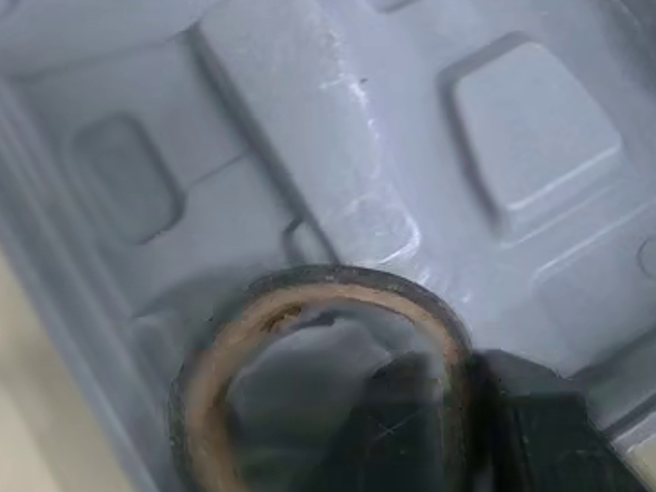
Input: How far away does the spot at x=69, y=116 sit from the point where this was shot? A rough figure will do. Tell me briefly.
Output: The range from the camera to the spot at x=69, y=116 is 12 cm.
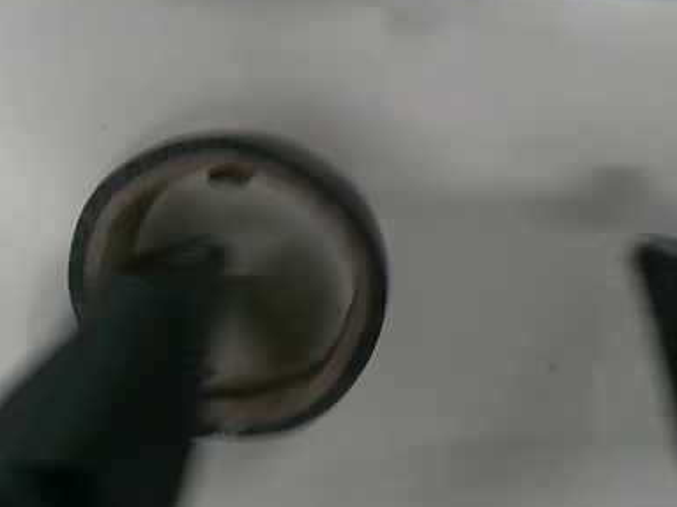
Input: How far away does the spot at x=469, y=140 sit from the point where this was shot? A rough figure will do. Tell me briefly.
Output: The range from the camera to the spot at x=469, y=140 is 10 cm.
